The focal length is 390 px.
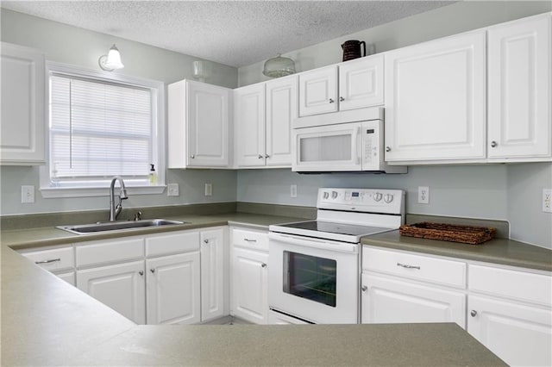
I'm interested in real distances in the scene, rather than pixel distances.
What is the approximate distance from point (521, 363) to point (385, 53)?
6.12ft

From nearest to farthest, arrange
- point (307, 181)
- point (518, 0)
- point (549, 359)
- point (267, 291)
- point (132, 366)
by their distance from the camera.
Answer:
point (132, 366) < point (549, 359) < point (518, 0) < point (267, 291) < point (307, 181)

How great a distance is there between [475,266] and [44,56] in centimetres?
278

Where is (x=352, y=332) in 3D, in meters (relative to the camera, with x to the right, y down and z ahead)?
(0.16, 0.31, 0.80)

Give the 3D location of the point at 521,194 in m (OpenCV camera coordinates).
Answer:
(1.39, 0.06, 2.18)

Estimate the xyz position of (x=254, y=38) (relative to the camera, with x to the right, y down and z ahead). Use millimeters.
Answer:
(-179, -1180, 3135)

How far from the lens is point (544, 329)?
169 cm

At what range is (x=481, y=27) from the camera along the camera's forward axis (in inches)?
96.1

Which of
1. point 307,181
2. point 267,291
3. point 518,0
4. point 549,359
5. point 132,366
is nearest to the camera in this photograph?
point 132,366

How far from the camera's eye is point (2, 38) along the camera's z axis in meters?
2.54

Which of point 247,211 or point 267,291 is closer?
point 267,291

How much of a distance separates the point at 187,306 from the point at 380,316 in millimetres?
1437

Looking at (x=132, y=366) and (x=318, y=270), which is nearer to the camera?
(x=132, y=366)

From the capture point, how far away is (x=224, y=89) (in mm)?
3473

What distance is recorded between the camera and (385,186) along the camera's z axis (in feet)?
9.43

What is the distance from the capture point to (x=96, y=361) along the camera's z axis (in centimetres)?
69

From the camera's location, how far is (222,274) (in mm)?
3092

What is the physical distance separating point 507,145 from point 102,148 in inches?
111

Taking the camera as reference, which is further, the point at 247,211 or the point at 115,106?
the point at 247,211

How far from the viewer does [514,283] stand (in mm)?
1764

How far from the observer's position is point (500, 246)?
2045 millimetres

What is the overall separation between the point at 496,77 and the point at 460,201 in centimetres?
83

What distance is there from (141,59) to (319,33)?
1501 mm
